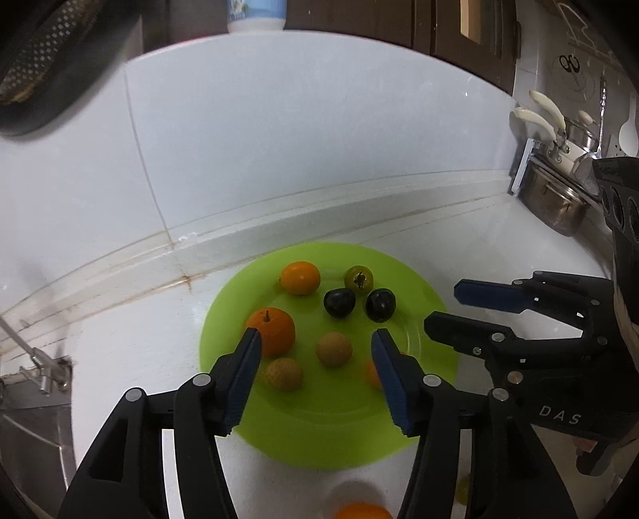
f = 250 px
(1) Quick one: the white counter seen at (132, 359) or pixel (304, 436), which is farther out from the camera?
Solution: The white counter seen at (132, 359) is more distant.
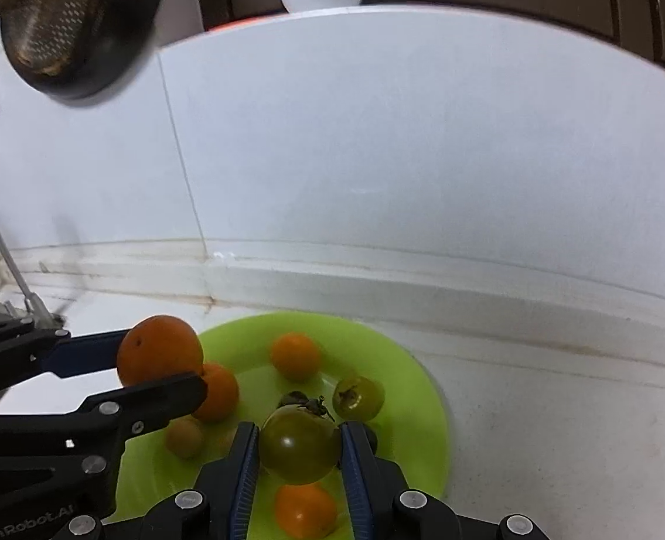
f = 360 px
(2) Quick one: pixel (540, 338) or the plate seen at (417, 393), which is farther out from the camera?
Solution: Pixel (540, 338) is more distant.
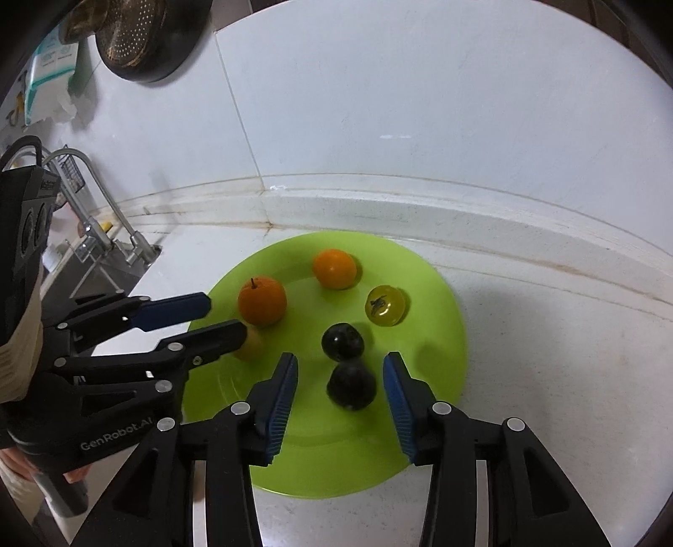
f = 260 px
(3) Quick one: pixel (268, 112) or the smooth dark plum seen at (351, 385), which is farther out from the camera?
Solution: Pixel (268, 112) is more distant.
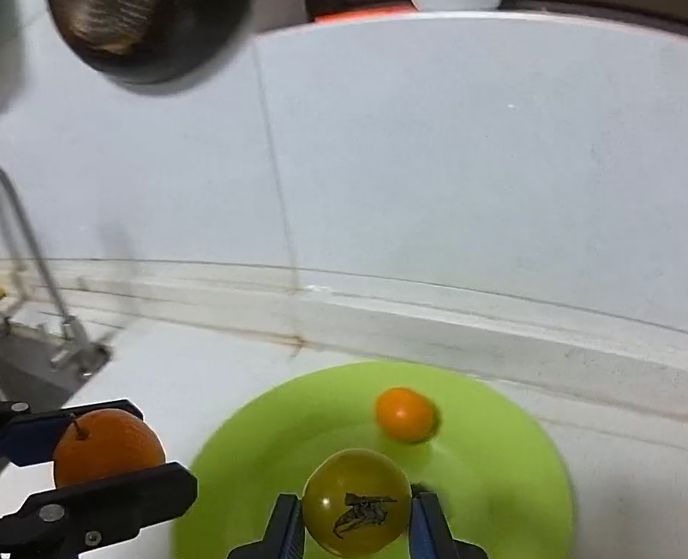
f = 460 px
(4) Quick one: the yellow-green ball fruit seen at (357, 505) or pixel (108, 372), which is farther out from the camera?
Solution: Pixel (108, 372) is more distant.
